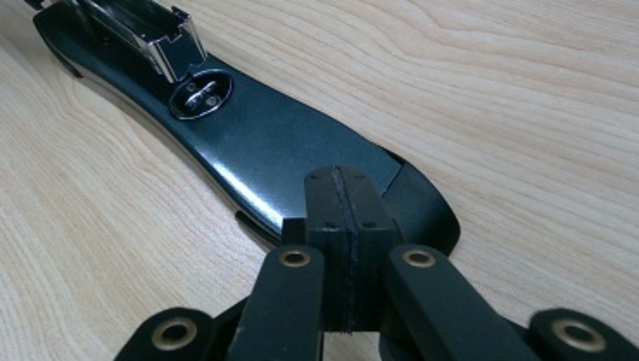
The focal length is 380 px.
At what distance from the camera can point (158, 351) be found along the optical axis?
5.1cm

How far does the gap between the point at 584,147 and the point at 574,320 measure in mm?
104

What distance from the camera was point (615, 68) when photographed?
0.155m

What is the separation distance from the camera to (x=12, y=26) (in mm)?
227

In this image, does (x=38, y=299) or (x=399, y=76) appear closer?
(x=38, y=299)

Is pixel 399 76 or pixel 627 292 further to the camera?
pixel 399 76

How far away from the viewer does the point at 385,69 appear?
6.66 inches

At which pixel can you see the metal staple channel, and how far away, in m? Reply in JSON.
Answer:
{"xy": [123, 19], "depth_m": 0.135}

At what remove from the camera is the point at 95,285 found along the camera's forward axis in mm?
129

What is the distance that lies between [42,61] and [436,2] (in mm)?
218

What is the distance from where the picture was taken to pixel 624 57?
15.8 centimetres

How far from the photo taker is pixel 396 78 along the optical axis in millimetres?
165

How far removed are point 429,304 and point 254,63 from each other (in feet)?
0.509

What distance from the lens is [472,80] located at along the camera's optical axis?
16.0 cm

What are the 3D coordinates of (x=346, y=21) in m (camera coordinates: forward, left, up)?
(0.191, -0.013, 0.081)

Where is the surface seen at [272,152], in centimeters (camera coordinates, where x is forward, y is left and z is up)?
(13.0, 1.7, 1.0)

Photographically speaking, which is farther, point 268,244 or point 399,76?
point 399,76
